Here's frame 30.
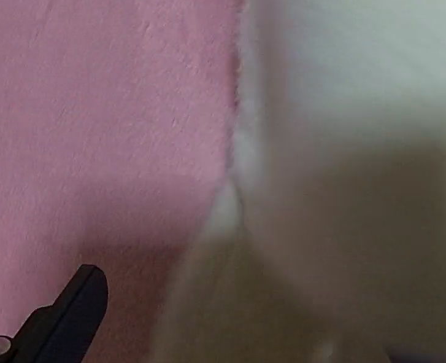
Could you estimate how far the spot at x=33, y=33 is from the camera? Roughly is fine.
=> It's roughly 15 cm from the lens.
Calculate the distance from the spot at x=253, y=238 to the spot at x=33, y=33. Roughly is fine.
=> I get 13 cm.
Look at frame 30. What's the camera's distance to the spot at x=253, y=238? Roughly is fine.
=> I'd estimate 11 cm.
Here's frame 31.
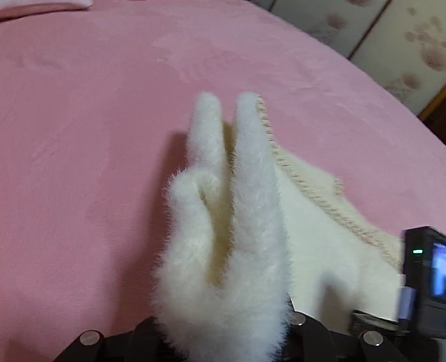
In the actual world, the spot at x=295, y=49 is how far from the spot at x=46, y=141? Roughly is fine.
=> Roughly 81 cm in a straight line.
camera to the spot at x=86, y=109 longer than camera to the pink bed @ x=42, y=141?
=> Yes
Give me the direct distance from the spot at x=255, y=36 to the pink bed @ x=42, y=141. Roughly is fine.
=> Around 69 cm.
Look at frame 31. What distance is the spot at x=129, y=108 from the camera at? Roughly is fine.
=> Depth: 30 cm.
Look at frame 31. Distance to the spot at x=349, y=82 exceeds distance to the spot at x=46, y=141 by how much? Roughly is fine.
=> Approximately 55 cm.
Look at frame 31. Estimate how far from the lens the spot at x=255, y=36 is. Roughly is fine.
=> Around 70 cm.
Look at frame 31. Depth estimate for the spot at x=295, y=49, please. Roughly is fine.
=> It's roughly 77 cm from the lens.
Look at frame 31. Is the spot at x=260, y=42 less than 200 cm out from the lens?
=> Yes
